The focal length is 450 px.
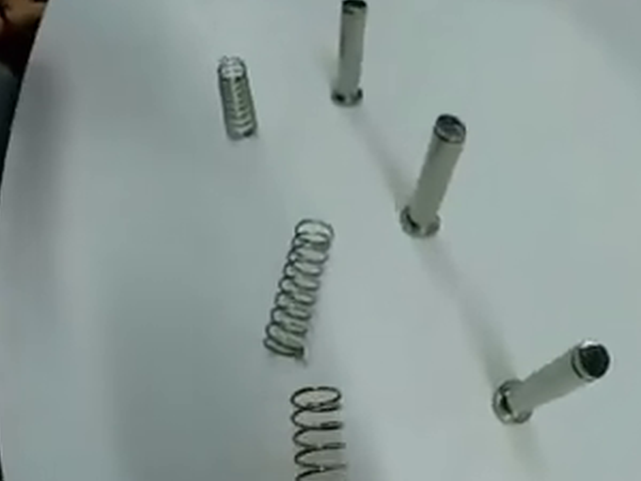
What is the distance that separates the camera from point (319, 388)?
0.159 metres

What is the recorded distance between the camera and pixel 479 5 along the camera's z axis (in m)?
0.326

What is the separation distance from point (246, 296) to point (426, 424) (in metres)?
0.086

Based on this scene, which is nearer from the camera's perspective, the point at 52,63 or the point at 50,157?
the point at 50,157

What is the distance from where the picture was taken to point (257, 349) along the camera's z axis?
167 mm

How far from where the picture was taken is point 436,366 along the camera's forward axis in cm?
16.4

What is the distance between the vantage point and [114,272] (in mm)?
185

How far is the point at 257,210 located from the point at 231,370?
0.074m

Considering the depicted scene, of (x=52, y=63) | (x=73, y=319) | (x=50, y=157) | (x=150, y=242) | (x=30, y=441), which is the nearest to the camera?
(x=30, y=441)

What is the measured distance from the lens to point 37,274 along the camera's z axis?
7.28 inches

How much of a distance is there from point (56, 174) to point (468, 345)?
8.86 inches

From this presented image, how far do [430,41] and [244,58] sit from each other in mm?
124

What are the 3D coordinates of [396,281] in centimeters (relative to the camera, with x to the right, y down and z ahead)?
(3.1, 1.6, 18.4)

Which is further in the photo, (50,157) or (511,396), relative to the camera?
(50,157)

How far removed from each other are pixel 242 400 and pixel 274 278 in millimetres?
52

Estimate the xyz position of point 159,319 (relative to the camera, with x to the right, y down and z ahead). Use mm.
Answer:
(-65, 30, 173)

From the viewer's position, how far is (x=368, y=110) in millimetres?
240

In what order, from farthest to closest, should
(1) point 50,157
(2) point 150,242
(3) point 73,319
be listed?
(1) point 50,157 → (2) point 150,242 → (3) point 73,319

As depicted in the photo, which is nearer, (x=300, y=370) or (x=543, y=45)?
(x=300, y=370)

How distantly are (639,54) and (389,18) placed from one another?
25.1 cm

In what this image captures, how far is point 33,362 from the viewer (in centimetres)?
16.1

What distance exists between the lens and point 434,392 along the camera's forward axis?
0.158m

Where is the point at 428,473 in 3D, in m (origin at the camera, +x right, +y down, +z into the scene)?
(0.039, 0.081, 0.142)
